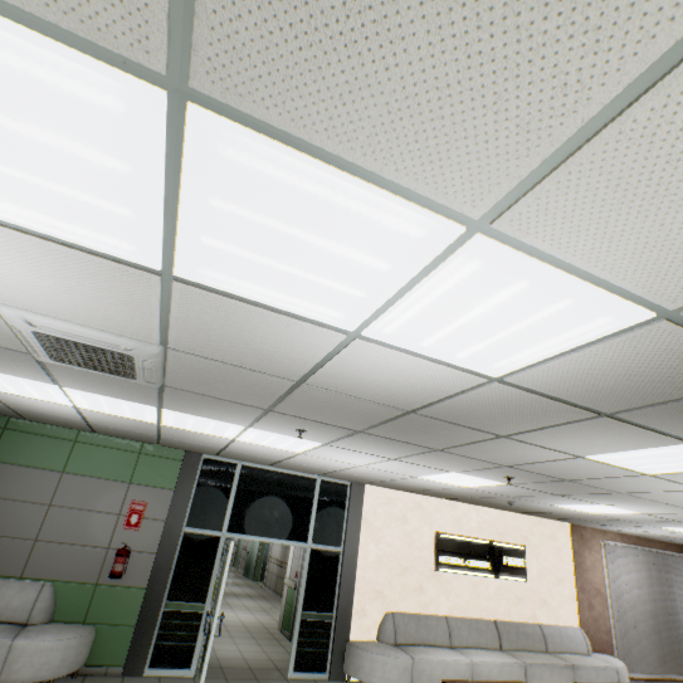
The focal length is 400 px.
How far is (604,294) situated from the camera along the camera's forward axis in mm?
1646

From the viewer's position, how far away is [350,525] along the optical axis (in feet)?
25.7

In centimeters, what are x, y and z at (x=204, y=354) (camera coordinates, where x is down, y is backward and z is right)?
(9, -281, -96)

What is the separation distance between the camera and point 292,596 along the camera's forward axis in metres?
9.42

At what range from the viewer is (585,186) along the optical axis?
3.94ft

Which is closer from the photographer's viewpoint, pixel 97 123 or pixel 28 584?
pixel 97 123

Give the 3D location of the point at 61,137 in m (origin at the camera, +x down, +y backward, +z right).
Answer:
(-0.64, -1.29, -0.89)

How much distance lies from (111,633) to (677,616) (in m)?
13.1

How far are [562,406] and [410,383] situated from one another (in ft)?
3.59

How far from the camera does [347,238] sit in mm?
1538

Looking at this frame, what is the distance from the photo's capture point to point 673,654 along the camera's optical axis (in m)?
9.71

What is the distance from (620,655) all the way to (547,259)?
1210cm

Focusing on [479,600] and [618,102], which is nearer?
[618,102]

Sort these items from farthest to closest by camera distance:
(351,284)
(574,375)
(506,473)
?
(506,473)
(574,375)
(351,284)

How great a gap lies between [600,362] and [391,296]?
1.25 meters

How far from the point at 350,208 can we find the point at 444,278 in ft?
1.74

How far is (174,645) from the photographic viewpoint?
6.15 m

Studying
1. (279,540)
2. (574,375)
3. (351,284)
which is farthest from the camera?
(279,540)

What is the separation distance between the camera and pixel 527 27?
0.87 metres

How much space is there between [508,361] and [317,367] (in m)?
1.23

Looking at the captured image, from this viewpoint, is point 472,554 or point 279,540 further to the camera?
point 472,554

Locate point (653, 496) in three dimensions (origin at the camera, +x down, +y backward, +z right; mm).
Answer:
(2090, -5388, 4199)

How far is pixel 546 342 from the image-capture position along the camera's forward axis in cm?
205
